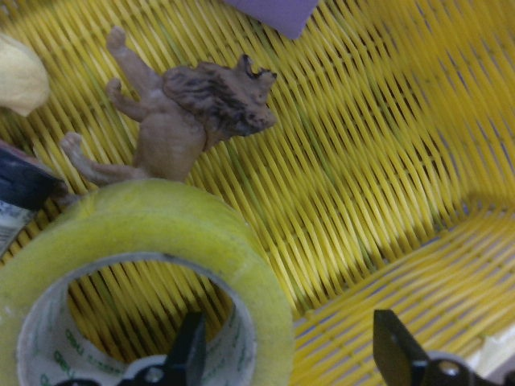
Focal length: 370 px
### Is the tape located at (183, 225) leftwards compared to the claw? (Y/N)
Y

